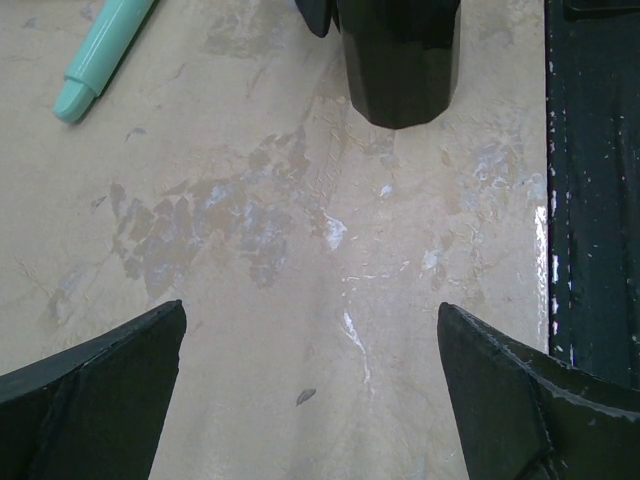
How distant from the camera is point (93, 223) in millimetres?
355

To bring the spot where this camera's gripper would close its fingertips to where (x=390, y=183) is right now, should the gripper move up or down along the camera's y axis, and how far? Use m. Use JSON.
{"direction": "up", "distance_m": 0.066}

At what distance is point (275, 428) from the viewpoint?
0.26 m

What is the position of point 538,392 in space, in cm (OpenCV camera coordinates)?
(4.0, 2.8, 7.7)

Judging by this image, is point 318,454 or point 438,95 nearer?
point 318,454

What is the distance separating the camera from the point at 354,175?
12.52 inches

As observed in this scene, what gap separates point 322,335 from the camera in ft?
0.92

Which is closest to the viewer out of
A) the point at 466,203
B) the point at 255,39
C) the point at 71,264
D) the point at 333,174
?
the point at 466,203

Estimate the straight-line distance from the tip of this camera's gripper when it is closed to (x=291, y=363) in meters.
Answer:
0.14

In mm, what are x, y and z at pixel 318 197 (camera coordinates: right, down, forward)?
(-1, -31, 318)

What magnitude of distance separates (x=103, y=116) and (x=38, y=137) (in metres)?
0.07

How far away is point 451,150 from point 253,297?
0.578 feet

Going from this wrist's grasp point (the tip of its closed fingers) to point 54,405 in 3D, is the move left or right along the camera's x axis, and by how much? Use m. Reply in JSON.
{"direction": "left", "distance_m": 0.045}

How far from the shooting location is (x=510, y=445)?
0.09m

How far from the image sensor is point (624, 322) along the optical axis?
0.782 feet

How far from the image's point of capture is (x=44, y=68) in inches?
17.53

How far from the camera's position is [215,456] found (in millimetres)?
265

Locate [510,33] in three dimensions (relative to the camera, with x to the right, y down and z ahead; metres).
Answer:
(0.152, -0.164, 0.336)

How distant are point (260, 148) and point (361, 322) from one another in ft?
0.53

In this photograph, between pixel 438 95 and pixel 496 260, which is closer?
pixel 496 260

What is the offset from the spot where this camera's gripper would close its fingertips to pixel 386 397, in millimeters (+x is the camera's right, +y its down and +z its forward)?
(43, 69, 108)

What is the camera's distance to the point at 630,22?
0.31 m

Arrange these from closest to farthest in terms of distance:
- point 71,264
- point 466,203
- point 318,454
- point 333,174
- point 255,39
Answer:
point 318,454 < point 466,203 < point 333,174 < point 71,264 < point 255,39

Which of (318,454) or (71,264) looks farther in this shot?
(71,264)

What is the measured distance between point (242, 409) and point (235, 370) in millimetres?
25

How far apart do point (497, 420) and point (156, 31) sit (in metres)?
0.46

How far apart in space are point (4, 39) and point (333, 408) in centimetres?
52.5
